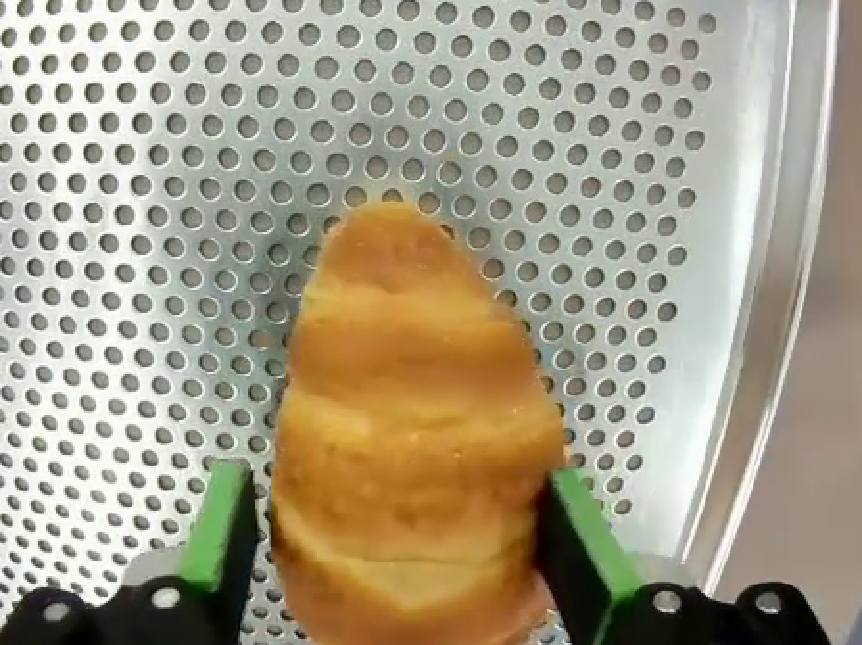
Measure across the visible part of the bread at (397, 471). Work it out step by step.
Actual span: about 5.2 cm
Edge pixels: (274, 458), (540, 486)
Span in the image = sqrt((540 - 274)^2 + (486 - 458)^2) = 267 px
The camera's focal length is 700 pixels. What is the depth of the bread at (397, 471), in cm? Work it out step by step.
Depth = focal length * actual span / span in the image = 700 * 5.2 / 267 = 13.6 cm
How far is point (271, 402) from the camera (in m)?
0.165
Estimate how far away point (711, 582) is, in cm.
17.5
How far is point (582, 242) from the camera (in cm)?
15.8
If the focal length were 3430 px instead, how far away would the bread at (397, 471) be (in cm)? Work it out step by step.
Depth = focal length * actual span / span in the image = 3430 * 5.2 / 267 = 66.8 cm
